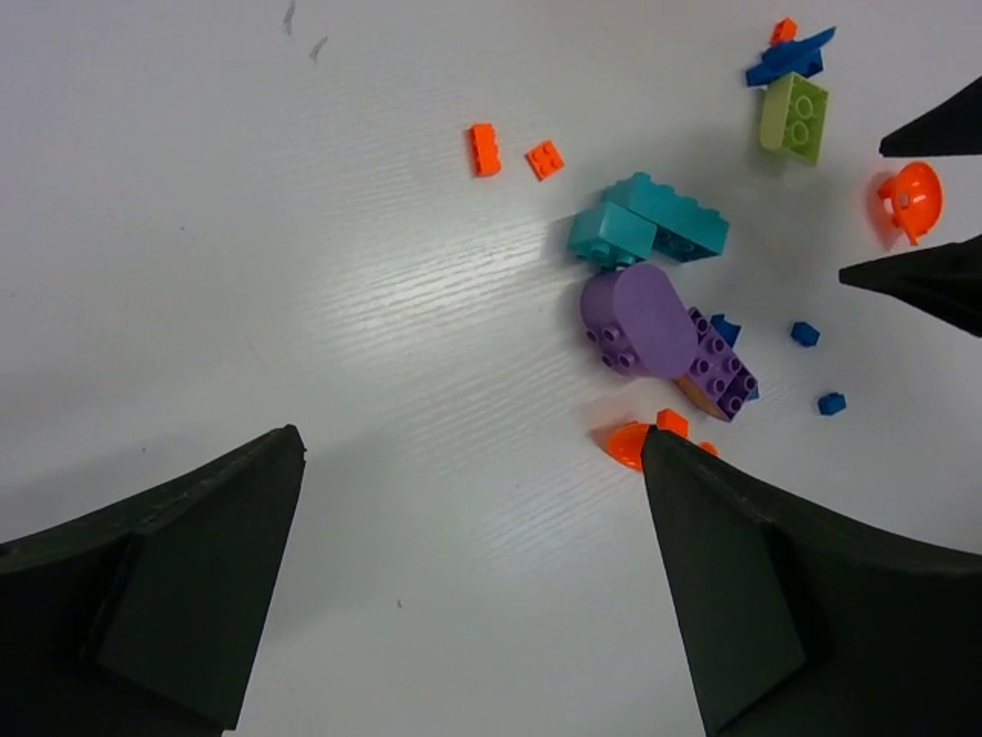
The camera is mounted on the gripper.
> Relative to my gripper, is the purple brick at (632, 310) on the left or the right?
I'm going with right.
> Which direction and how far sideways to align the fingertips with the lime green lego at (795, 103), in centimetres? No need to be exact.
Roughly 19 cm right for the lime green lego at (795, 103).
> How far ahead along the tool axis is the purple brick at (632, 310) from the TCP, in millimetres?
Approximately 133 mm.
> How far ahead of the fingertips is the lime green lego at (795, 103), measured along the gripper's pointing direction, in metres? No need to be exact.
Approx. 0.26 m.
